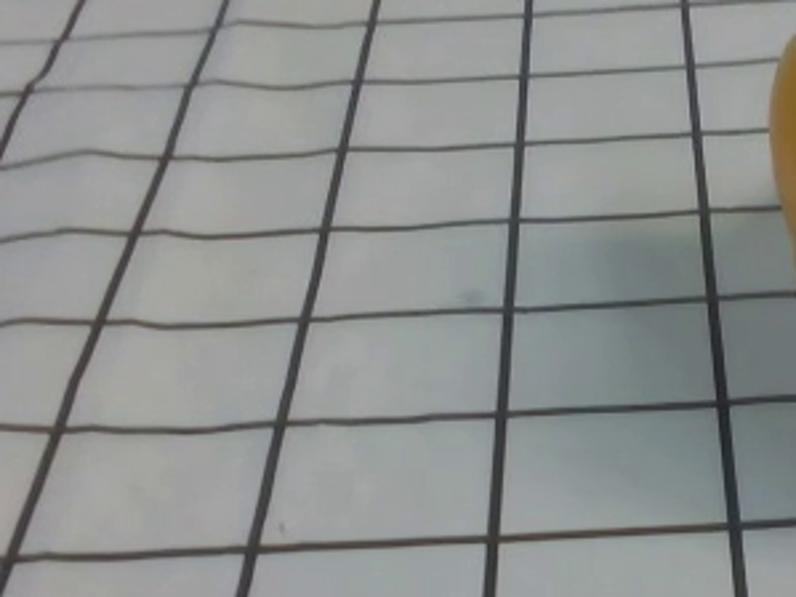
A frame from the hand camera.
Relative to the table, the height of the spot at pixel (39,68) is 0 in.
